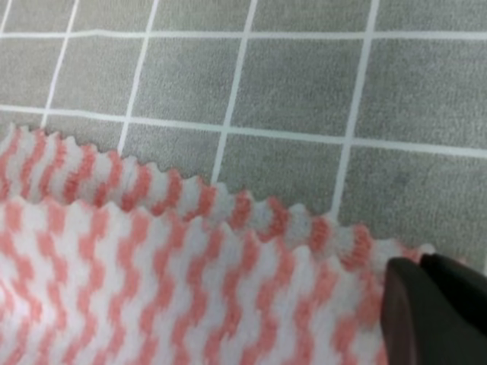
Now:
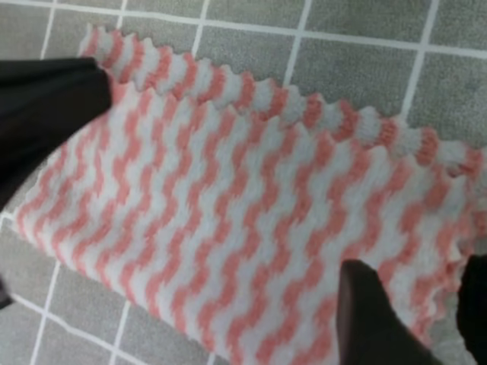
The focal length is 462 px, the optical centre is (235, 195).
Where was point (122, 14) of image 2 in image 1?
[46, 112]
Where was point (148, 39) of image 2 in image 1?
[71, 137]
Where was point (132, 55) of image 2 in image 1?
[54, 155]
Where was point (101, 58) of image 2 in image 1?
[22, 158]
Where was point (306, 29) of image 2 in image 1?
[231, 125]
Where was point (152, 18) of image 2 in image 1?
[77, 117]
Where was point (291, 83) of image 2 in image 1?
[218, 180]
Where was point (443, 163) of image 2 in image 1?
[377, 265]
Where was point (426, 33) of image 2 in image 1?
[350, 127]
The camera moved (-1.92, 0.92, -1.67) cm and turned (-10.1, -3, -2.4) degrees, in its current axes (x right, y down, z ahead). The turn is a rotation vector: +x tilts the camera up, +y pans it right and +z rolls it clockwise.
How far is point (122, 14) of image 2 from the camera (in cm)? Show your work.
Same point in image 1: (46, 112)
Lens distortion: small
Without the rotation = (46, 112) rotated by (10.1, 3, 2.4) degrees = (71, 19)
Disparity in x = 71 − 122 = -51 px
Pixels from centre = 71 − 235 = -164 px
Depth = (focal length × move right − pixels from centre × move ahead) / disparity = (462 × (-1.92) − (-164) × (-1.67)) / (-51) = (-887.04 − 273.88) / (-51) = -1160.92 / (-51) = 22.8 cm
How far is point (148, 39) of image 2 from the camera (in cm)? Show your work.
Same point in image 1: (71, 137)
Lens distortion: small
Without the rotation = (71, 137) rotated by (10.1, 3, 2.4) degrees = (96, 47)
Disparity in x = 96 − 148 = -52 px
Pixels from centre = 96 − 235 = -139 px
Depth = (focal length × move right − pixels from centre × move ahead) / disparity = (462 × (-1.92) − (-139) × (-1.67)) / (-52) = (-887.04 − 232.13) / (-52) = -1119.17 / (-52) = 21.5 cm
